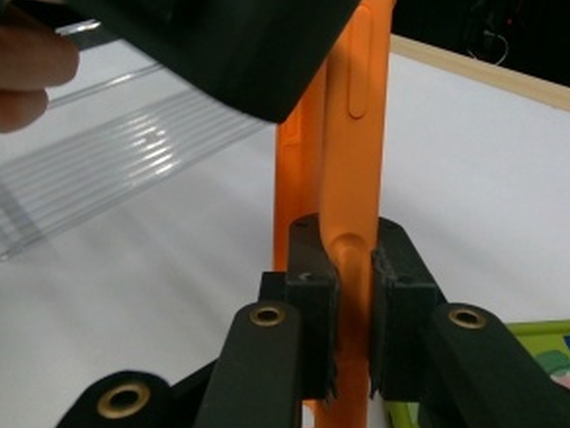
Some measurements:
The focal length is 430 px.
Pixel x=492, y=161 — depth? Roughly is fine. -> 29 cm.
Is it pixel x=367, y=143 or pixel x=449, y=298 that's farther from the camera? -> Pixel x=449, y=298.
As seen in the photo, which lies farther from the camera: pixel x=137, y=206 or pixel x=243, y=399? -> Pixel x=137, y=206.
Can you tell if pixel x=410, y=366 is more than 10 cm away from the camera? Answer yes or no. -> No.
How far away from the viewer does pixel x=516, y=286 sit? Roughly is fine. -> 21 cm.
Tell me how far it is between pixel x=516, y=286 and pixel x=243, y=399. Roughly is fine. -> 20 cm.
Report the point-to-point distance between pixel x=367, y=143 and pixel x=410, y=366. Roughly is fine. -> 4 cm.
